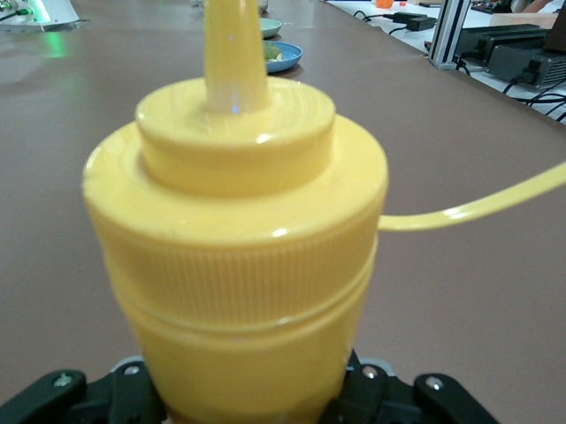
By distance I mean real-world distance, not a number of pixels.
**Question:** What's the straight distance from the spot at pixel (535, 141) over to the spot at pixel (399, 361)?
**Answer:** 15.7 in

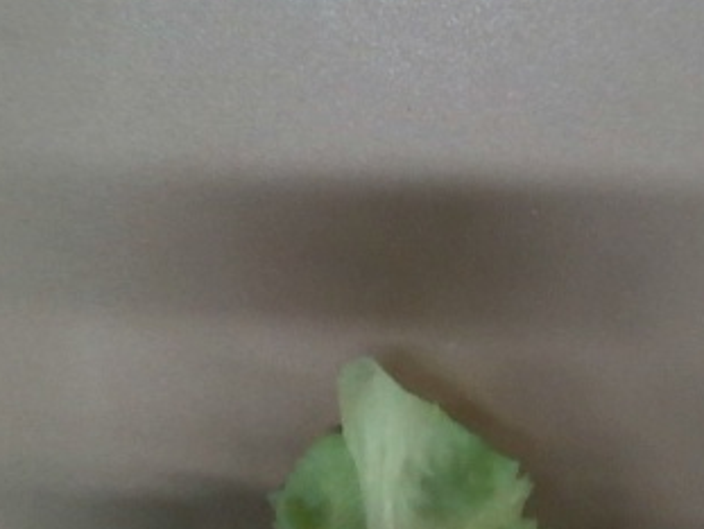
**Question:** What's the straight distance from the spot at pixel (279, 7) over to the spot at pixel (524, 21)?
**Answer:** 2.0 in

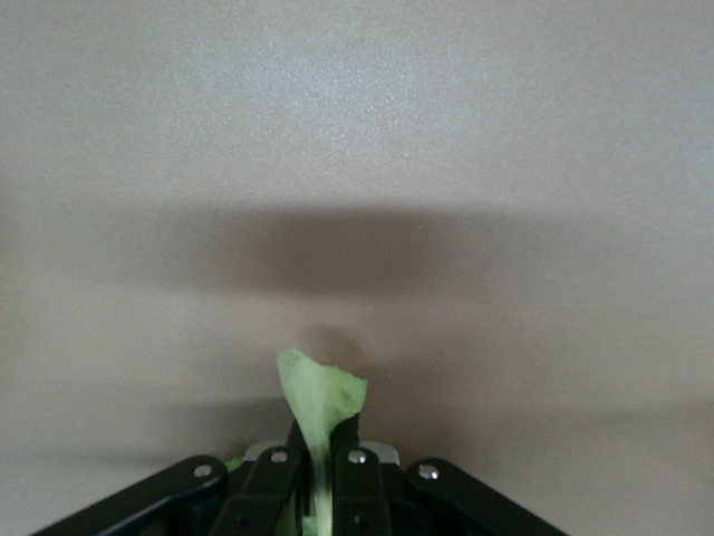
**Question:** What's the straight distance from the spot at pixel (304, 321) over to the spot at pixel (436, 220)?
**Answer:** 2.3 in

